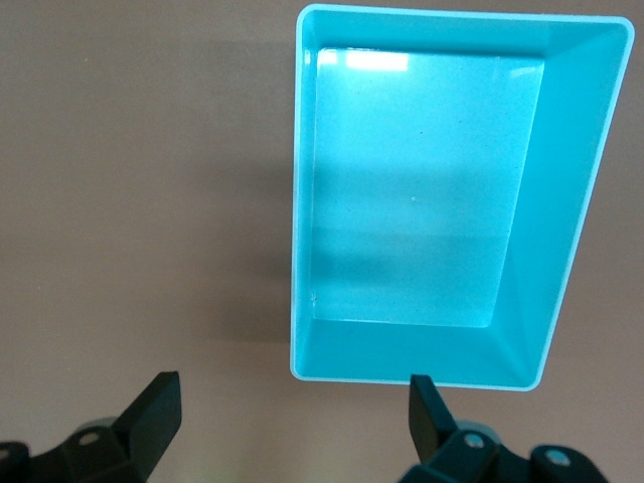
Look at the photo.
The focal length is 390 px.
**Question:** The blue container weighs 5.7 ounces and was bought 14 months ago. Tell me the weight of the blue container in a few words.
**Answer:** 5.7 ounces

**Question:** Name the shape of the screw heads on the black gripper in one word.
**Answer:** Round

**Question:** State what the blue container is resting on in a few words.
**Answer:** On a brownish-grey surface

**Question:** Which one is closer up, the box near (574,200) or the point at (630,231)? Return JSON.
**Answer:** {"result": "box near (574,200)"}

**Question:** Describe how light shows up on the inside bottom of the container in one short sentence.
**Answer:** A bright white reflection shows near the top of its inside bottom.

